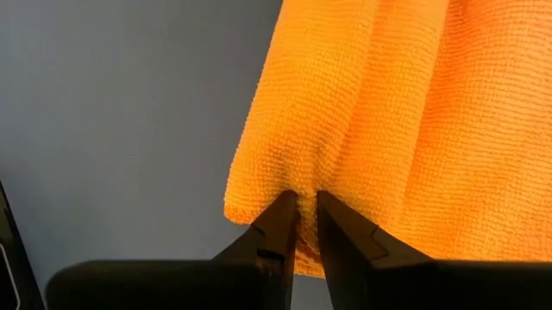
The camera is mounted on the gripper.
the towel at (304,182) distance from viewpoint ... 106 millimetres
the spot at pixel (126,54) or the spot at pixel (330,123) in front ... the spot at pixel (330,123)
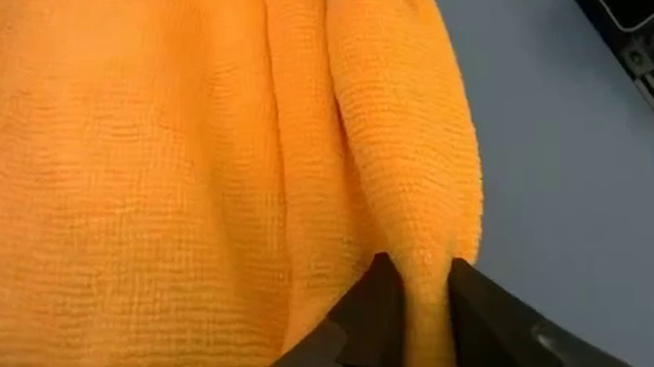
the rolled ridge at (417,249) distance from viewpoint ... 99 millimetres
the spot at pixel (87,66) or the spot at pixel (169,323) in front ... the spot at pixel (169,323)
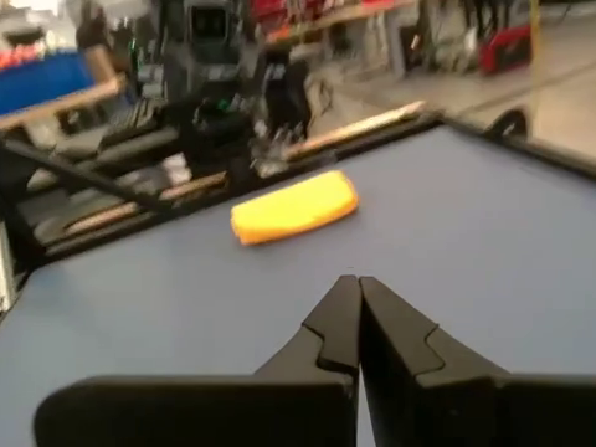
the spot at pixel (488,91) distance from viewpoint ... 3328 millimetres
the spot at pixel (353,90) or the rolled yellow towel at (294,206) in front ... the rolled yellow towel at (294,206)
